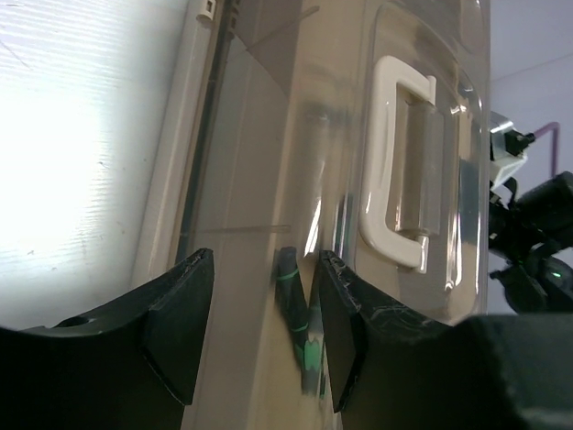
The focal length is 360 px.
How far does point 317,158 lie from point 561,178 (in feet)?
1.098

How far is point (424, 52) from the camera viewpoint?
0.237 metres

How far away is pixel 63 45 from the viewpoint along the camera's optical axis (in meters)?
0.284

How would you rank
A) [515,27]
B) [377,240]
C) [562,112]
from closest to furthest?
1. [377,240]
2. [515,27]
3. [562,112]

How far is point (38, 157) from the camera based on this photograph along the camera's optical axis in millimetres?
268

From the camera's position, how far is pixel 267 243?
0.543ft

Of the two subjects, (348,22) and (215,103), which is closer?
(348,22)

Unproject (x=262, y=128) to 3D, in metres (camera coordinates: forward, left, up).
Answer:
(0.193, 0.013, 0.046)

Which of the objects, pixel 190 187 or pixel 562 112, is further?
pixel 562 112

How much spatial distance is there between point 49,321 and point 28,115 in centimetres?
15.7

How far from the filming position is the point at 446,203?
23.8cm

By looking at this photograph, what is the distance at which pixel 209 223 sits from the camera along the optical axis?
213mm

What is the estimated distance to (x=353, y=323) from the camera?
0.251 ft

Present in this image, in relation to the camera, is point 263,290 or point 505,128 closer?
point 263,290

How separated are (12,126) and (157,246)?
14.6 cm

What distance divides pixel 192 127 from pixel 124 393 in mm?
202

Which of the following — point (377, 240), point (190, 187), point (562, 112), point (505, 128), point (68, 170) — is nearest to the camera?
point (377, 240)

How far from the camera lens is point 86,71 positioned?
11.56 inches

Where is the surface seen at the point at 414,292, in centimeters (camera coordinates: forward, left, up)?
(21.0, -7.4, -4.5)

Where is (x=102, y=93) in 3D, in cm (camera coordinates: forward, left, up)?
(30.0, 15.7, 10.3)

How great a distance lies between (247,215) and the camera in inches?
7.23

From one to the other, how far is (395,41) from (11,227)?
0.290 m

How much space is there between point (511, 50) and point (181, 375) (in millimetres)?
760
